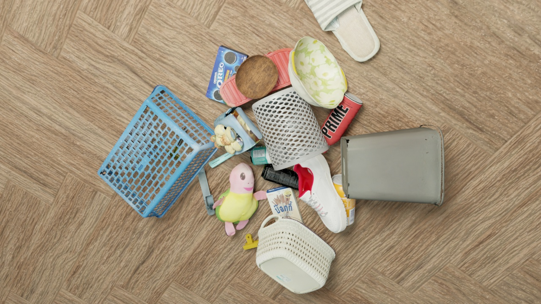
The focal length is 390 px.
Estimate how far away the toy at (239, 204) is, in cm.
118.5
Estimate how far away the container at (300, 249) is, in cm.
118.6
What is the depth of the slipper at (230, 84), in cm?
104.3
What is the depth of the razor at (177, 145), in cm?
117.7
